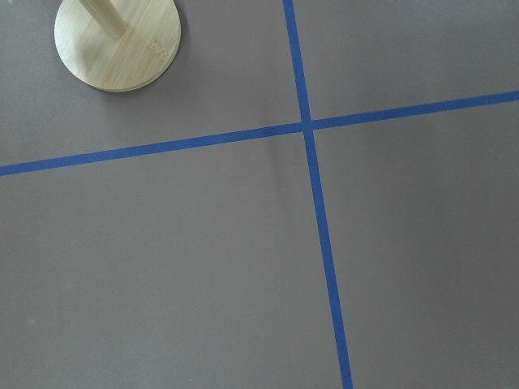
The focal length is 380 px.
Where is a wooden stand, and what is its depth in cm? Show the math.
Position in the image: (117, 44)
Edge pixels: (56, 46), (178, 46)
Size in the image = 178 − 56 = 122 px
Physical size ≈ 12.3 cm
Depth = focal length × physical size / size in the image = 380 × 12.3 / 122 = 38.3 cm
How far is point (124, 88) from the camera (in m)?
0.376
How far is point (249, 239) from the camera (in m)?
0.380
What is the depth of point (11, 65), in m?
0.390
